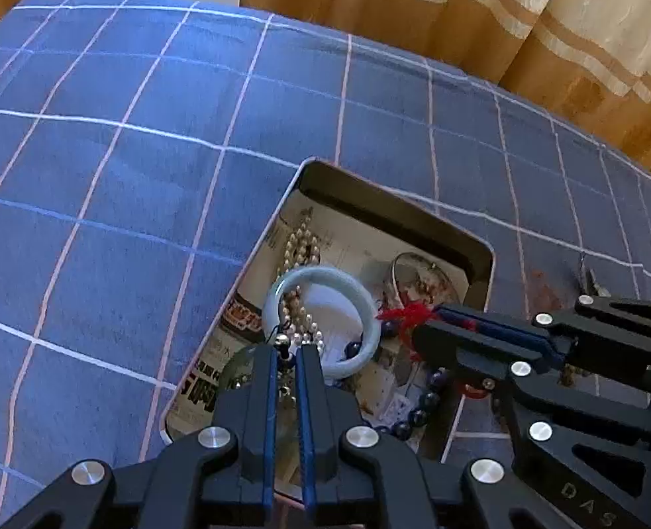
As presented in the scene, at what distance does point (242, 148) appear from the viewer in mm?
308

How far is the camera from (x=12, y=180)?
24.7 cm

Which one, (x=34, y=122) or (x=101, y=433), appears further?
(x=34, y=122)

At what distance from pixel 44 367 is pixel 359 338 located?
8.17 inches

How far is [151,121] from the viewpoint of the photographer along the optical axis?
0.978ft

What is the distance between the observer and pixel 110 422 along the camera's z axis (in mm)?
205

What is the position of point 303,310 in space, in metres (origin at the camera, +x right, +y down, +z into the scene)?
(-0.014, 0.029, 0.256)

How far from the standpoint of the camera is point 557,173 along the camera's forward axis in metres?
0.400

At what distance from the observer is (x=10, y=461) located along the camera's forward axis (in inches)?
6.84

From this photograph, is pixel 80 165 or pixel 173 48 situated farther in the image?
pixel 173 48

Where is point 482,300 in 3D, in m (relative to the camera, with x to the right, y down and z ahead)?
(0.106, 0.025, 0.260)

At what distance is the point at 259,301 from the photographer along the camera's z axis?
0.847ft

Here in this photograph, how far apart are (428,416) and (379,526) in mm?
204

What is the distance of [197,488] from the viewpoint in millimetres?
64

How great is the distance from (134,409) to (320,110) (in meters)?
0.283

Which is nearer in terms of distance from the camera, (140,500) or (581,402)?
(140,500)
